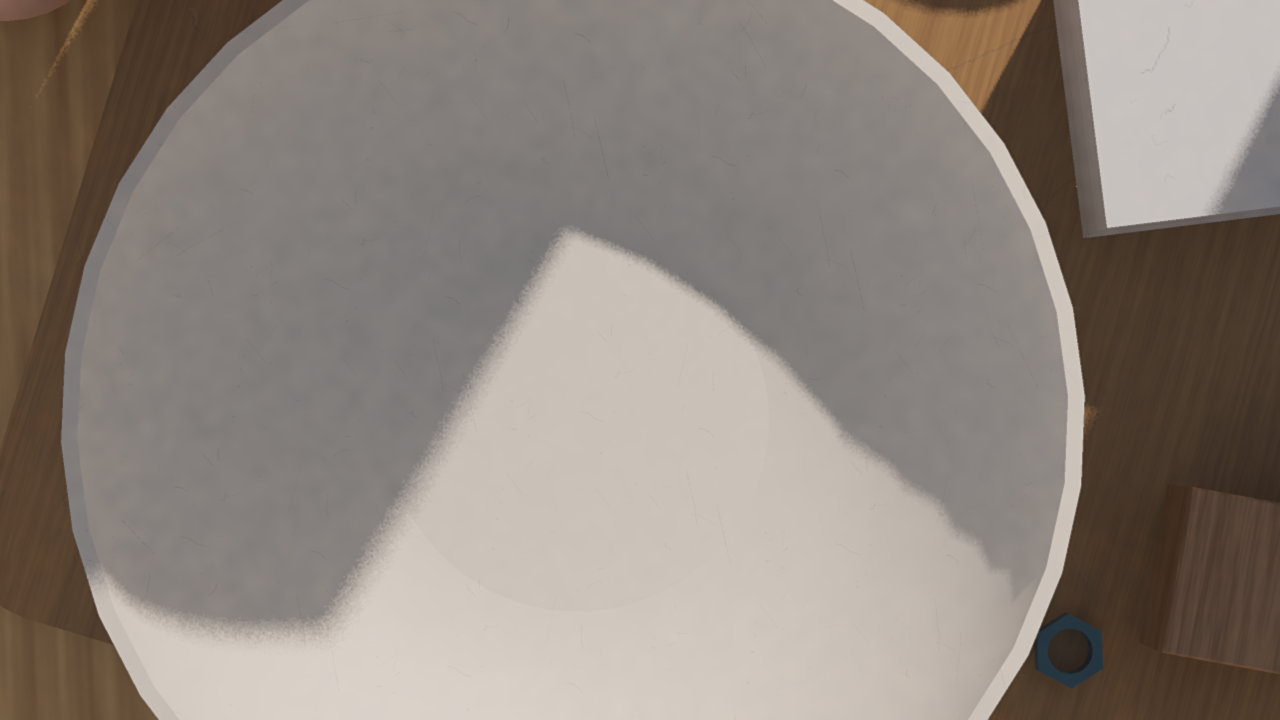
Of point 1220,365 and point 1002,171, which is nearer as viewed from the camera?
point 1002,171

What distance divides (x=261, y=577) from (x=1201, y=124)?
0.662 feet

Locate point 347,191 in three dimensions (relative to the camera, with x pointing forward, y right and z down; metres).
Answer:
(0.700, -0.058, -0.033)

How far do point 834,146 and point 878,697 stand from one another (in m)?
0.107

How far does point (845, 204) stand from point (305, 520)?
12.3cm

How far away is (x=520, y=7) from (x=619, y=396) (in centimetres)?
8.1

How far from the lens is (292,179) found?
69.3 cm

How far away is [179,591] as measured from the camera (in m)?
0.680

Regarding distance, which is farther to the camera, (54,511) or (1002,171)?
(54,511)

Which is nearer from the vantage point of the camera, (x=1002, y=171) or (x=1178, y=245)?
(x=1002, y=171)

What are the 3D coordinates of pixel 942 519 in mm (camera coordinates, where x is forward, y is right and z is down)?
(690, 59, 31)

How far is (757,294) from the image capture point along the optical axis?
0.707 meters

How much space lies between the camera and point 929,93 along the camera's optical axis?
2.182ft

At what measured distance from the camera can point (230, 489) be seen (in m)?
0.695

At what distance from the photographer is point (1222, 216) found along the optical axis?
0.690 metres

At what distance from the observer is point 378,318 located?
0.707 meters

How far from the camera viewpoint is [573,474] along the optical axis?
0.707 metres
